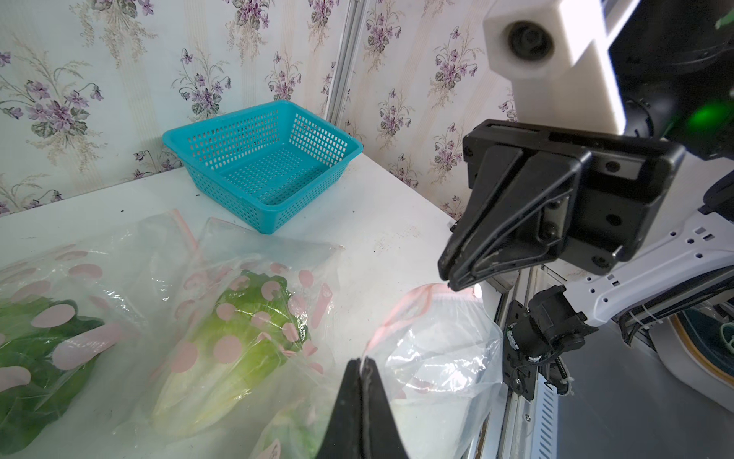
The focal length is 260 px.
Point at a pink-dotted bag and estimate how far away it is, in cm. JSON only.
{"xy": [88, 329], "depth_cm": 24.5}
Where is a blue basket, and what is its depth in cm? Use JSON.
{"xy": [263, 157], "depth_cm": 67.0}
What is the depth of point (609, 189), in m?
0.135
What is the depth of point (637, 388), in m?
0.548
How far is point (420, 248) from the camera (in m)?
0.629
